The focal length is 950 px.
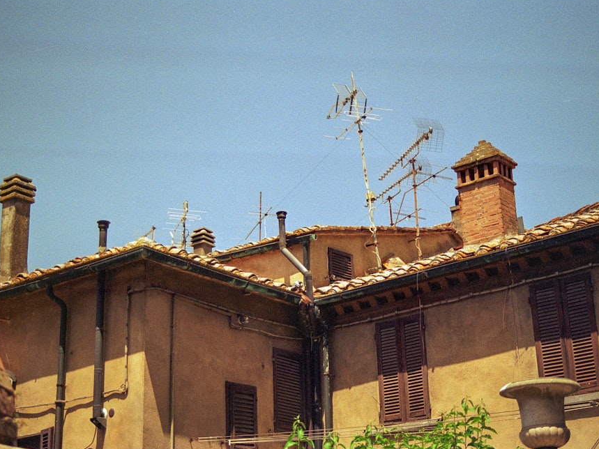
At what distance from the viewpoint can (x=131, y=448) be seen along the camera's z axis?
13889 millimetres

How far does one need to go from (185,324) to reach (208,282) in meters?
0.92

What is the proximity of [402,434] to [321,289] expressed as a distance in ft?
13.3

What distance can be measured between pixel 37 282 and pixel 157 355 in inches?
95.3

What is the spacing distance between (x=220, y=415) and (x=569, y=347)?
5.58 metres

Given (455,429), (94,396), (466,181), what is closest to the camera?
(455,429)

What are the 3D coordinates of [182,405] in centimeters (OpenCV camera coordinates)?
(-181, 279, 1471)

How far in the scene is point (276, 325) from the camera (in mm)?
17086

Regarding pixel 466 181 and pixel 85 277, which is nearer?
pixel 85 277

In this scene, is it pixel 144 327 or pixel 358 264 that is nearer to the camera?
pixel 144 327

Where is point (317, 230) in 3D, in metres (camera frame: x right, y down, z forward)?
(0.37, 0.12, 19.17)

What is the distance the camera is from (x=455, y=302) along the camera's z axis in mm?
15899

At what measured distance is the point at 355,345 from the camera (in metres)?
16.9

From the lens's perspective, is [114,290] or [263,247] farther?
[263,247]

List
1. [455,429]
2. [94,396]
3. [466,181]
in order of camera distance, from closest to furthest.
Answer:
[455,429]
[94,396]
[466,181]

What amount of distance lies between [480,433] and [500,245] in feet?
9.73

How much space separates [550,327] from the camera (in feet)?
48.3

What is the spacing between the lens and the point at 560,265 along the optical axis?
14.8m

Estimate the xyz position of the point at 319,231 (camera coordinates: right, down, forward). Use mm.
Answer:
(410, 149, 19310)

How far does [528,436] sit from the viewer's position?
481 inches

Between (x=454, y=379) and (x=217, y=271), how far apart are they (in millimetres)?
4255

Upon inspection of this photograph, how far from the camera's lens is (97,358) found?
14479 millimetres

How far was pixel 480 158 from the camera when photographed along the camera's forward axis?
18480 millimetres
